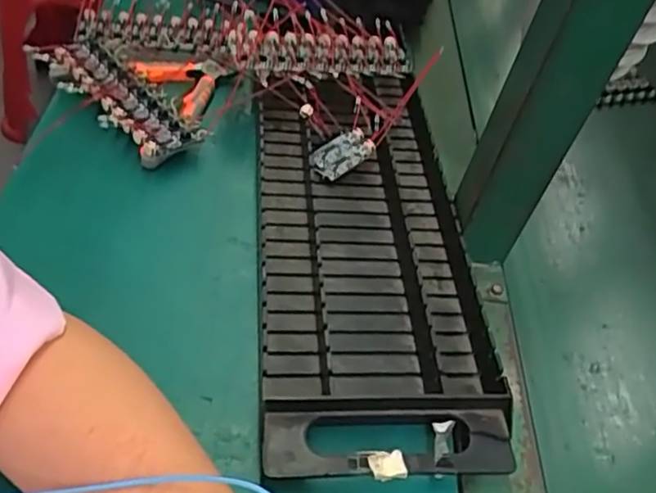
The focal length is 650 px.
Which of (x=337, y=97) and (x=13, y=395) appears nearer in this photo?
(x=13, y=395)

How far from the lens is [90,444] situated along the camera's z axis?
0.855 feet

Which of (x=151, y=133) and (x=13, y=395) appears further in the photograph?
(x=151, y=133)

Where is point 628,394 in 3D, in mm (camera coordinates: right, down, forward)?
(197, 97, 424)

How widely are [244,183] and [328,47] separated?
6.18 inches

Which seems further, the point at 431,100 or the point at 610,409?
the point at 431,100

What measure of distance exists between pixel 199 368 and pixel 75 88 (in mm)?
266

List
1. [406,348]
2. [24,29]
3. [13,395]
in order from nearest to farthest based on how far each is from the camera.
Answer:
[13,395] → [406,348] → [24,29]

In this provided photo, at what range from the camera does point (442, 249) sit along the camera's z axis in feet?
1.52

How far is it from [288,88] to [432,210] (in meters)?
0.15

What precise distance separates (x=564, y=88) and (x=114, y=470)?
0.906 feet

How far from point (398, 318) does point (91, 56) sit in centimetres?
35.0

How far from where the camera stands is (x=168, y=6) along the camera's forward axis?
65.4cm

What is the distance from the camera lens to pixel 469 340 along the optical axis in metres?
0.41

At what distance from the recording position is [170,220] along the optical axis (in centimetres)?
47.2

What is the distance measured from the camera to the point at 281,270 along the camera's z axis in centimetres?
43.5

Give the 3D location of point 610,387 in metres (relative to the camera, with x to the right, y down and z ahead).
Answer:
(0.186, 0.093, 0.425)

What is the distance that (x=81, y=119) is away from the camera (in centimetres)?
50.8

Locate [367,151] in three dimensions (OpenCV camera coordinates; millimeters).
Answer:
(31, -74, 503)

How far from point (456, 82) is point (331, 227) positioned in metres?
0.28

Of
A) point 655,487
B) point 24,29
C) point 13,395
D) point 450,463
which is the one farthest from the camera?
point 24,29

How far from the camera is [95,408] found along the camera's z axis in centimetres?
26.7

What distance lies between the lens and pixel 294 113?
0.53 meters
